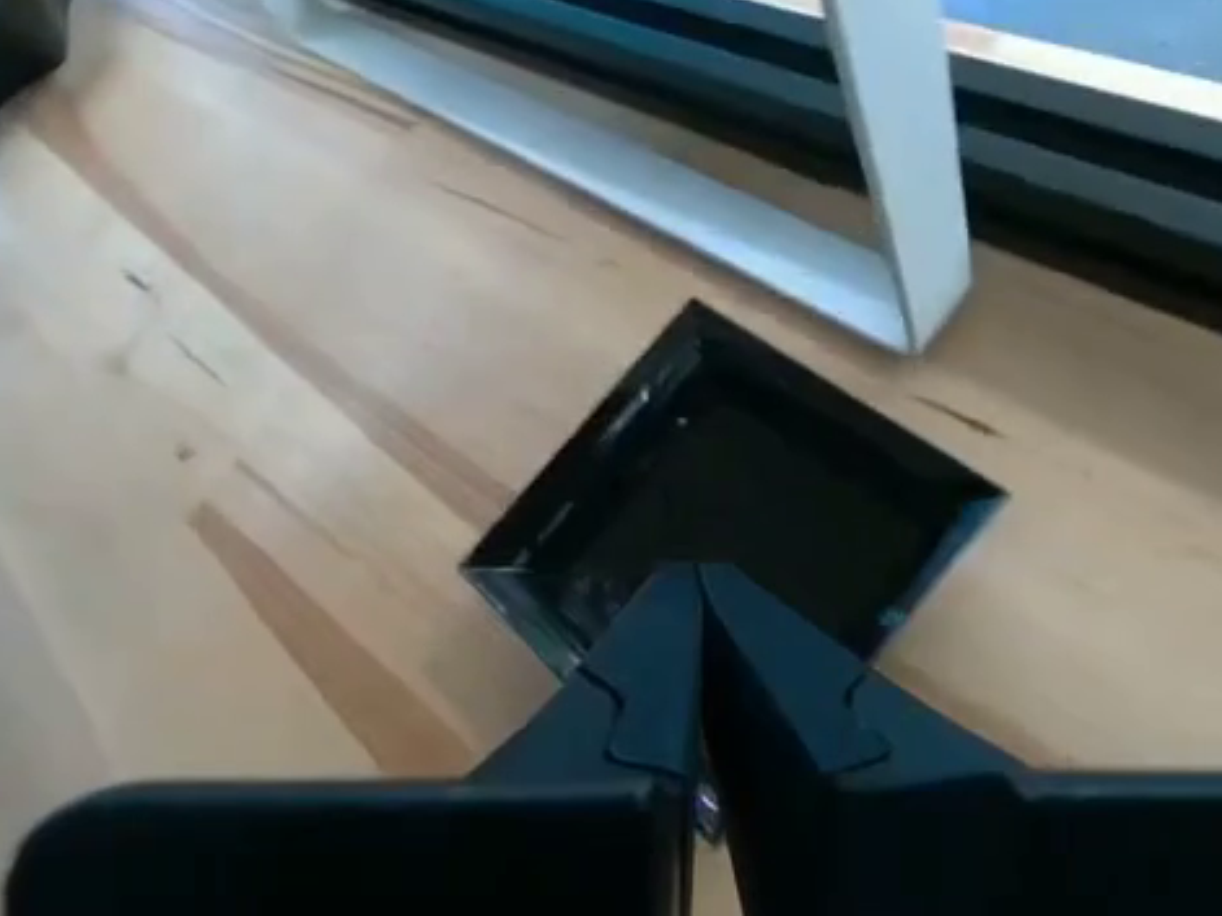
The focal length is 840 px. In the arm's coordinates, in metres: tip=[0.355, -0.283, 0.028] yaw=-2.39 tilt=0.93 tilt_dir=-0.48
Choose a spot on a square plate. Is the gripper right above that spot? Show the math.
Square plate: pixel (745, 512)
Going straight down, the gripper lands at: (778, 654)
Gap right in the image ~ -0.002 m
Gap up in the image ~ 0.024 m
Image right, in the arm's axes = (cos(yaw), sin(yaw)) = (cos(-2.39), sin(-2.39)) = (-0.731, -0.683)
Image up, in the arm's axes = (-sin(yaw), cos(yaw)) = (0.683, -0.731)
Move = gap right * image right + gap up * image up = -0.002 * (-0.731, -0.683) + 0.024 * (0.683, -0.731) = (0.018, -0.016) m
Goal = tip + move = (0.355, -0.283) + (0.018, -0.016) = (0.373, -0.299) m
Length of the move = sqrt(0.018**2 + (-0.016)**2) = 0.024 m
Lined up (within 0.02 m)? 0.024 >= 0.02, so no
